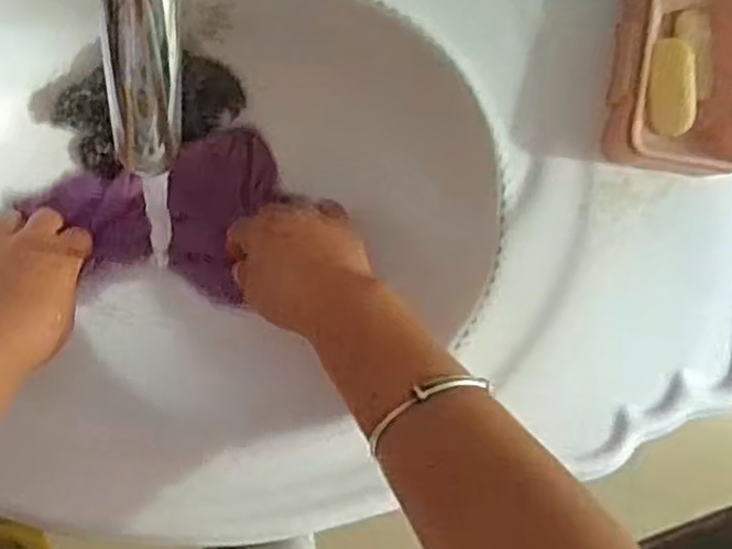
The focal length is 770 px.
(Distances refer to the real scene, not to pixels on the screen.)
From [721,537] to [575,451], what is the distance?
3.059 ft

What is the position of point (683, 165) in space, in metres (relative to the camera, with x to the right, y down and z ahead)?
(0.186, -0.071, 0.523)

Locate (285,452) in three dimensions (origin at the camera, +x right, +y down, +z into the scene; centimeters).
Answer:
(-5.4, 11.0, 50.0)

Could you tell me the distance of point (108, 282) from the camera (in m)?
0.545

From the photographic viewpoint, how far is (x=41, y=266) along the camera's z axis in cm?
44.5

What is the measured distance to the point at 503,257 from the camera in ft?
1.705

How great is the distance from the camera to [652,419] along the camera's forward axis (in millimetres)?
549

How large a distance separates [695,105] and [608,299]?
0.129m

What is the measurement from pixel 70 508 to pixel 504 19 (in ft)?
1.353

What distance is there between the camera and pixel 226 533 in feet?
1.607

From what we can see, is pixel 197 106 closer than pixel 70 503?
No

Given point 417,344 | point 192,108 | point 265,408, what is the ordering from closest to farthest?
point 417,344, point 265,408, point 192,108

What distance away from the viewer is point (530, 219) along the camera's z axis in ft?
1.703

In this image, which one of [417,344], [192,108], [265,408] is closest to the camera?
[417,344]

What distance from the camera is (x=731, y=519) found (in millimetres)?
1337

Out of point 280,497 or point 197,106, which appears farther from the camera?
point 197,106

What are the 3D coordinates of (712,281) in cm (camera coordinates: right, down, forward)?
(20.7, -0.1, 54.8)

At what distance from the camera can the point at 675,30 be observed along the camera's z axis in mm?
520

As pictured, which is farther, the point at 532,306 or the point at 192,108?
the point at 192,108

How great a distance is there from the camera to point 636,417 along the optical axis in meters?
0.548

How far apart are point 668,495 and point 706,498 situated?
0.211 ft

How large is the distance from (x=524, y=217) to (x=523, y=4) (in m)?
0.135

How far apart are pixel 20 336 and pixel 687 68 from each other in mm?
427
